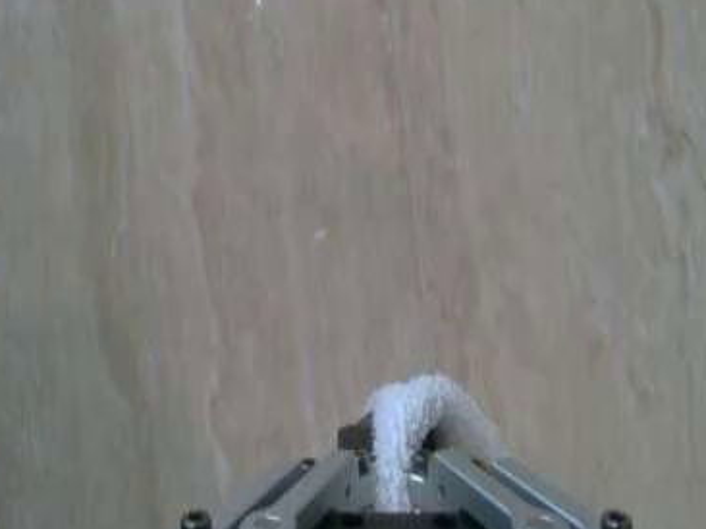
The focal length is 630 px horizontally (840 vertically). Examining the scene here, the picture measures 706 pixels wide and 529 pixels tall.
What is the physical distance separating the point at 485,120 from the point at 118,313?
0.186m

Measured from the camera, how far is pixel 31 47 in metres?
0.307

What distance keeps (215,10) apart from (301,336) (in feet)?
0.401

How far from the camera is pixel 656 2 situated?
266mm

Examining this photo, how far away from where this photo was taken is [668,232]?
0.269m

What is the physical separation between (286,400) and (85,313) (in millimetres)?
105

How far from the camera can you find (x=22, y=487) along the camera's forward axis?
31.2cm

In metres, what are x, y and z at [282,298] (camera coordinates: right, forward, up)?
(-0.032, 0.290, -0.012)

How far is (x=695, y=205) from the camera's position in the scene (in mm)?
267

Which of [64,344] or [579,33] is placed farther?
[64,344]

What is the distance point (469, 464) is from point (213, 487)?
6.67 inches

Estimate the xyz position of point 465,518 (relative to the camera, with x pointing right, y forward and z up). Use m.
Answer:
(0.027, 0.150, -0.045)

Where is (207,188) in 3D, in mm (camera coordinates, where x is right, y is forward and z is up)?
(-69, 294, 27)

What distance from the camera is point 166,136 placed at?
0.297 metres

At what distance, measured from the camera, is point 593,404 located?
274 mm

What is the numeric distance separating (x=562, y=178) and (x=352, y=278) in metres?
0.099

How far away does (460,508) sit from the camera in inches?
6.10

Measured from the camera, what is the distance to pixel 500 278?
0.277 metres

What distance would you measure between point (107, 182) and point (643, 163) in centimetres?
24.7
